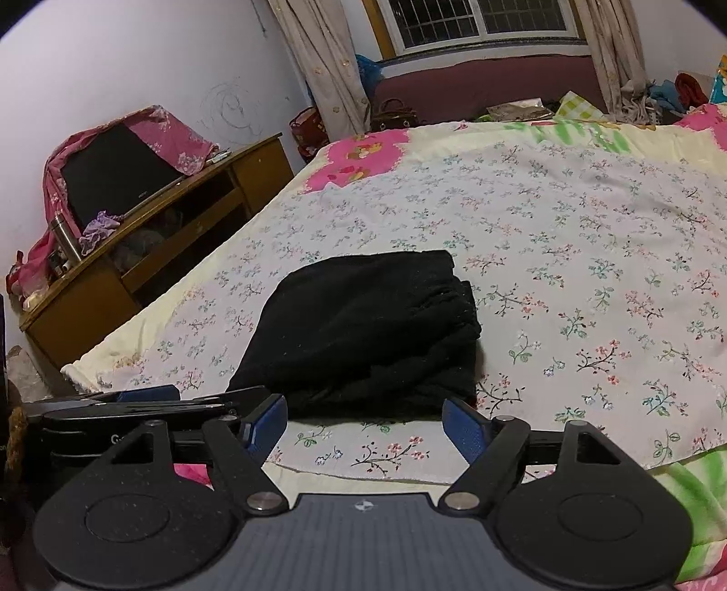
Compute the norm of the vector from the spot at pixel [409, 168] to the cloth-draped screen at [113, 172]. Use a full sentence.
The estimated distance from the cloth-draped screen at [113, 172] to the spot at pixel [409, 168] is 1193 millimeters.
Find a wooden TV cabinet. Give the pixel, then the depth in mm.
[150, 237], 949 millimeters
